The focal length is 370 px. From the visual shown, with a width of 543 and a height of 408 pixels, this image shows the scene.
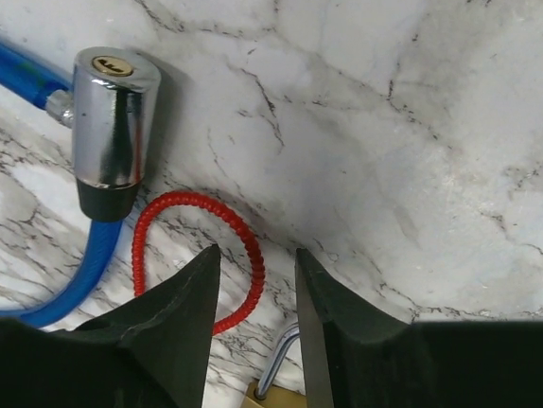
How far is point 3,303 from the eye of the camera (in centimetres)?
22.0

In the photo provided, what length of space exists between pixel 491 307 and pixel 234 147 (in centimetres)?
12.0

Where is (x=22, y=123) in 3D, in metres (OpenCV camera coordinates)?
(-0.101, -0.033, 0.150)

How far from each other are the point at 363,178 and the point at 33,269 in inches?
7.03

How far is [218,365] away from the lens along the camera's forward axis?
20.5 centimetres

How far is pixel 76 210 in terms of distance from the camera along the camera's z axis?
0.168 m

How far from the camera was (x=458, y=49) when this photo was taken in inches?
4.13

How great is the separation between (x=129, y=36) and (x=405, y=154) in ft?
0.327

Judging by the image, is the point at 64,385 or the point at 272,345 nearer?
the point at 64,385

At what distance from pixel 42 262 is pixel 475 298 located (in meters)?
0.207

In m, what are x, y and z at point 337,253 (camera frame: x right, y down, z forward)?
(0.027, 0.020, 0.149)

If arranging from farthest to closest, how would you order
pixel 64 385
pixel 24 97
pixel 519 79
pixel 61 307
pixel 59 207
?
1. pixel 61 307
2. pixel 59 207
3. pixel 24 97
4. pixel 519 79
5. pixel 64 385

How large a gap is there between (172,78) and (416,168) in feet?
0.291

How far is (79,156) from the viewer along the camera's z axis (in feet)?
0.398

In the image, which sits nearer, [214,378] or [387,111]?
[387,111]

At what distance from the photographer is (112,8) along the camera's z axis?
120 mm

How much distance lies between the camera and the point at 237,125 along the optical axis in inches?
5.15

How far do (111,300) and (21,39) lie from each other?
127mm

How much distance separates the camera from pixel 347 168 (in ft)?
0.427

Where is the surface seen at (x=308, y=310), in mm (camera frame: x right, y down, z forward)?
(12, 33, 114)

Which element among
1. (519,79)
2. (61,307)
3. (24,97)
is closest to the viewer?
(519,79)

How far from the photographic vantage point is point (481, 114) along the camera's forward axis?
112 mm
